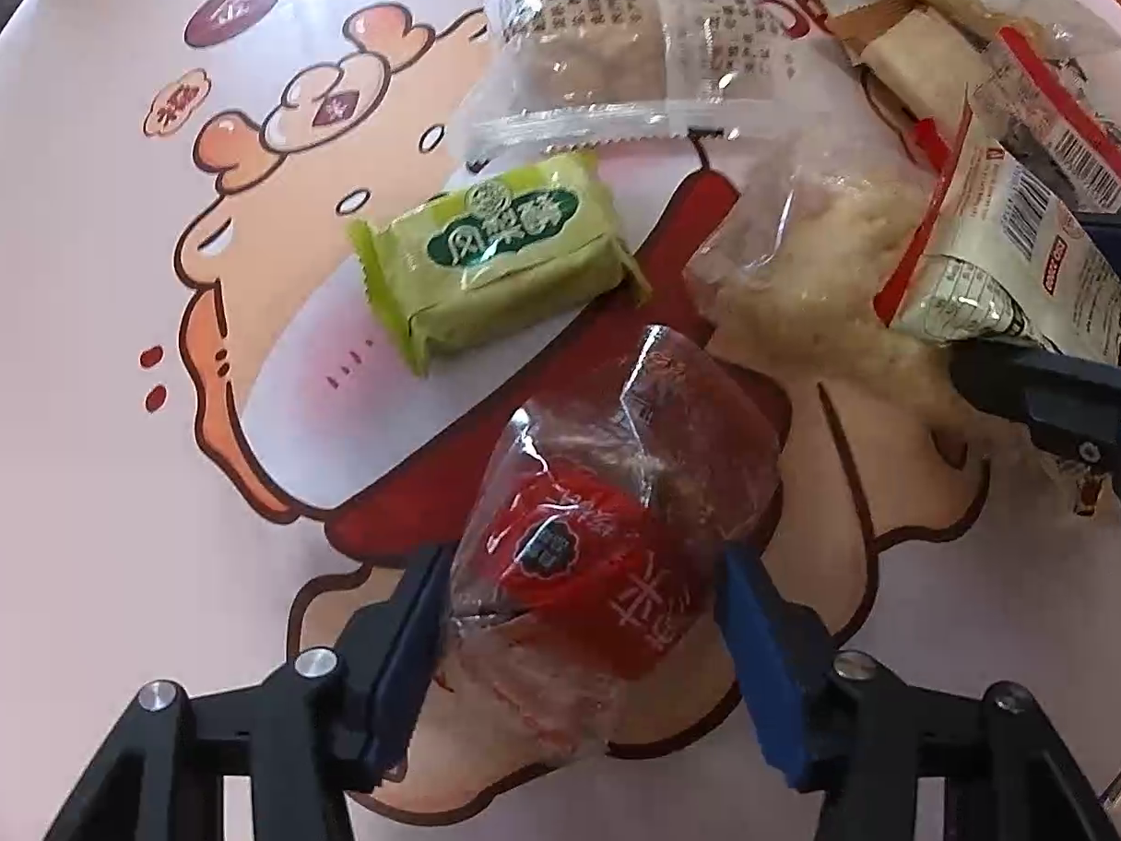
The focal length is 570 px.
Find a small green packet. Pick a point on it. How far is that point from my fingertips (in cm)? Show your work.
Where the fingertips would meet: pixel (576, 560), depth ≈ 13.1 cm
Small green packet: pixel (522, 246), depth ≈ 12.7 cm
Forward = object depth - fingertip depth = 12.7 - 13.1 = -0.4 cm
Right of the fingertips ≈ -1.2 cm
Down from the fingertips ≈ -7.3 cm
Straight-line distance = sqrt(forward^2 + right^2 + down^2) = sqrt((-0.4)^2 + (-1.2)^2 + (-7.3)^2) = 7.4 cm
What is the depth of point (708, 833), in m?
0.11
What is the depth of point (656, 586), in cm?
9.6
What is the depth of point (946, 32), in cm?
14.5
